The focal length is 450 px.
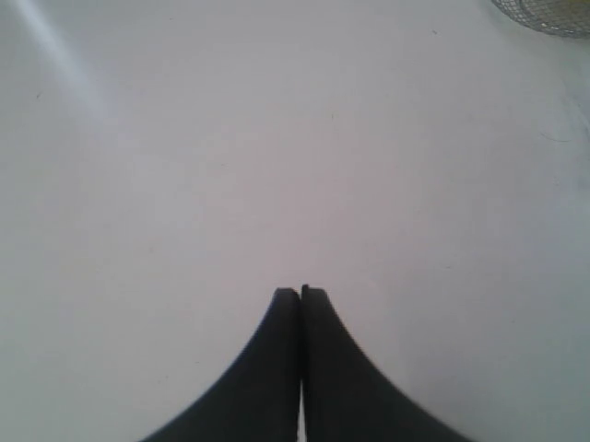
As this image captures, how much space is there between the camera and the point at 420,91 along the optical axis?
327 mm

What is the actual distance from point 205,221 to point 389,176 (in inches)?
4.70

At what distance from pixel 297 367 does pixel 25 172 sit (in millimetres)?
351

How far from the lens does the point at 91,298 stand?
0.876 feet

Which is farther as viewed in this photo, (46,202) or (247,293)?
(46,202)

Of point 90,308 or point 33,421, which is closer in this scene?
point 33,421

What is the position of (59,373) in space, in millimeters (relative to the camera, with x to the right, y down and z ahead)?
(-123, 91, 240)

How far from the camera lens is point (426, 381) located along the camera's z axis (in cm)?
20.1

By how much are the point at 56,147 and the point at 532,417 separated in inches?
14.56

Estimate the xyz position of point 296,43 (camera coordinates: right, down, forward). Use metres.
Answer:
(0.002, -0.138, 0.401)

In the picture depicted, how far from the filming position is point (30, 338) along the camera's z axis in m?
0.258

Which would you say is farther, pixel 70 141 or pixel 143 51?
pixel 143 51

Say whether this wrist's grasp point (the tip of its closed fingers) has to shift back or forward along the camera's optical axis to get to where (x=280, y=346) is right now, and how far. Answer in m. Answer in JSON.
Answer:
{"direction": "back", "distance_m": 0.033}

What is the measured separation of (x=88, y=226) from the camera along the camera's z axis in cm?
30.6

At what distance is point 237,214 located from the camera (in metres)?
0.287

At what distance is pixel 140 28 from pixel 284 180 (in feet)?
0.965

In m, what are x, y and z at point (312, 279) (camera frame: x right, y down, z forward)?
(0.010, 0.043, 0.245)

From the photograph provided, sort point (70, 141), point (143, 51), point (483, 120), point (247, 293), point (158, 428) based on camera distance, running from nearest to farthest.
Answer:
point (158, 428) → point (247, 293) → point (483, 120) → point (70, 141) → point (143, 51)

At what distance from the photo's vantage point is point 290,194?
0.288 metres

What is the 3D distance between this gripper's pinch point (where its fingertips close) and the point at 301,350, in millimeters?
30

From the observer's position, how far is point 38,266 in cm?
29.2

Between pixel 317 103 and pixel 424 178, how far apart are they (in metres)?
0.108

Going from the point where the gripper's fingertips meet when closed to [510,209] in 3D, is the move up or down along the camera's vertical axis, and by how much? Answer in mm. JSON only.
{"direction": "up", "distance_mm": 27}

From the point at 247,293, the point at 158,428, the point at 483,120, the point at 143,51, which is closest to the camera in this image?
the point at 158,428

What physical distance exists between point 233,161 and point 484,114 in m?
0.171

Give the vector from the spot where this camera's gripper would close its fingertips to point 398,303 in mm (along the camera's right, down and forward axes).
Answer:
(51, 19, 107)

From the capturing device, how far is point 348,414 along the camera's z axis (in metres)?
0.065
